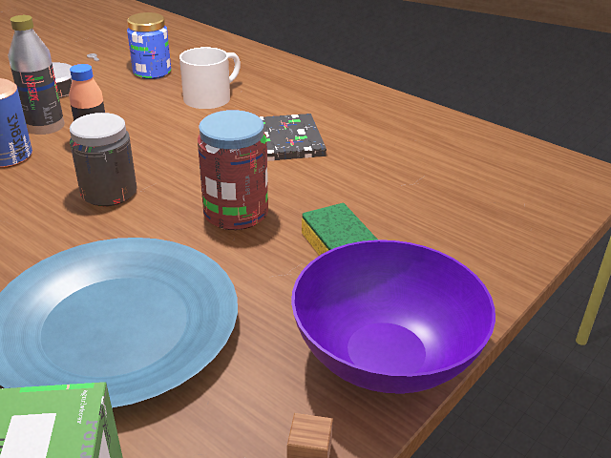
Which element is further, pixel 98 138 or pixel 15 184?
pixel 15 184

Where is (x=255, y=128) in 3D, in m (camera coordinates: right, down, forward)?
(-0.060, -0.121, 0.834)

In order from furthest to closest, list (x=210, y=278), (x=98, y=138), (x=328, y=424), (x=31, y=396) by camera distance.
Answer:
(x=98, y=138), (x=210, y=278), (x=328, y=424), (x=31, y=396)

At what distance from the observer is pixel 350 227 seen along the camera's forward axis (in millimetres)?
845

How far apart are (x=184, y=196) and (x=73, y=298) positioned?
236 millimetres

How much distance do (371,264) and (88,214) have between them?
1.291 ft

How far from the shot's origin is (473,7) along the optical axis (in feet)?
13.320

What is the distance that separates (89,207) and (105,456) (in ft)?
1.768

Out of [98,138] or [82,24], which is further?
[82,24]

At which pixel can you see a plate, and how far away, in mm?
(115, 318), 748 mm

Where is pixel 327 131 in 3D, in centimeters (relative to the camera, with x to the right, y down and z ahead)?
(3.6, -15.7, 111.4)

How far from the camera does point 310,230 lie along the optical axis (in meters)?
0.853

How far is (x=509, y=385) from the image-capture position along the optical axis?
173.6cm

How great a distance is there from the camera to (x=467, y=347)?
68.4 centimetres

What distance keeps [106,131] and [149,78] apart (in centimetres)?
41.5

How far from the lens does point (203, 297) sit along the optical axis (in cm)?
76.8

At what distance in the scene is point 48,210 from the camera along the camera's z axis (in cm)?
92.0

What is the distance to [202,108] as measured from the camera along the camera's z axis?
3.844 feet
